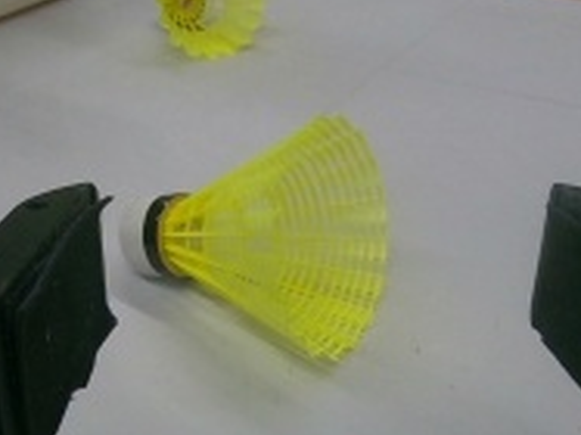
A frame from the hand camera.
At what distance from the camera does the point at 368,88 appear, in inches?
13.0 in
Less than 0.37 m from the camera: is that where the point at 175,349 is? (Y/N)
Y
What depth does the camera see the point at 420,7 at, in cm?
42.1 cm
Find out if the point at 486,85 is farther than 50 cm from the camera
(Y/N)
N
